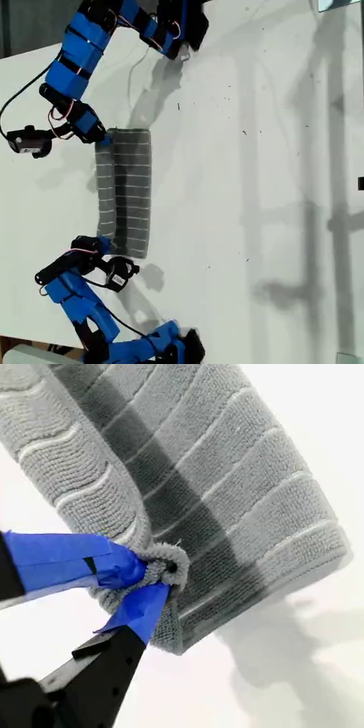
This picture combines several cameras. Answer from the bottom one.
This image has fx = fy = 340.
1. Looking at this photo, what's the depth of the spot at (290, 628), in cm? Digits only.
19.0
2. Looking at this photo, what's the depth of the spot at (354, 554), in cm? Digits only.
17.0
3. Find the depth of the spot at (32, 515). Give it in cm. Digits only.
31.8
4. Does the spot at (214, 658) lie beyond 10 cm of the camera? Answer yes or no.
yes
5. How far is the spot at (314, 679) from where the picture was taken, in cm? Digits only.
18.6
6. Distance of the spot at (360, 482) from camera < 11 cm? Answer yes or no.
no
